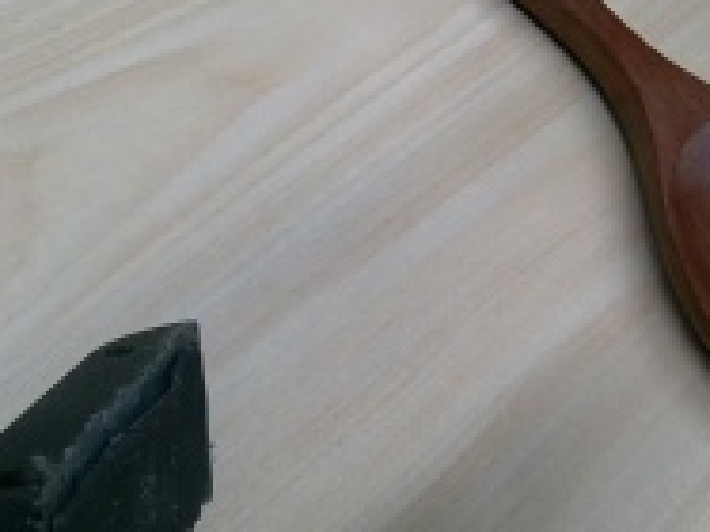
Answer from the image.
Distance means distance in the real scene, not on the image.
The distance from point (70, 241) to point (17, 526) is 5in.
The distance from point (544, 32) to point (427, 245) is 3in.
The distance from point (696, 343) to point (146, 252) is 5in.
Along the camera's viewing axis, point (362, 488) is 6in out.
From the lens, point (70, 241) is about 7in away.
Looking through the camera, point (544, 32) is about 9in away.
